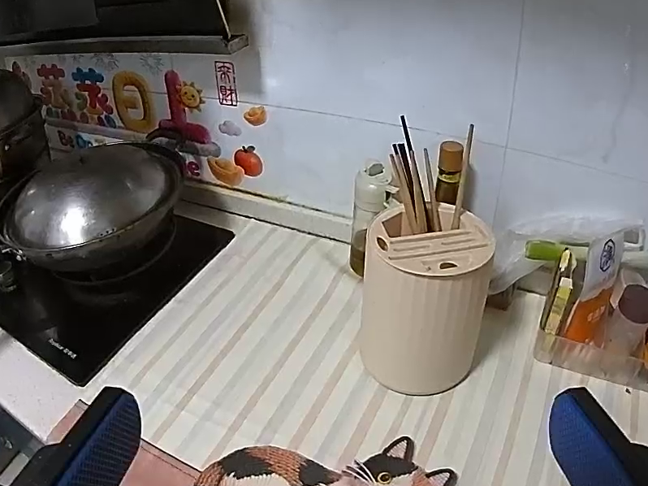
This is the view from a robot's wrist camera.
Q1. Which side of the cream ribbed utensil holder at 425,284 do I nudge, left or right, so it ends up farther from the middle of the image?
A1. left

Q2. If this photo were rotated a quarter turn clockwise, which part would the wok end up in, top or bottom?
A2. top

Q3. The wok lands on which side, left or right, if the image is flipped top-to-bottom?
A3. left

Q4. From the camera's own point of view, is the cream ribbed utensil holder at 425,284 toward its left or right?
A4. right

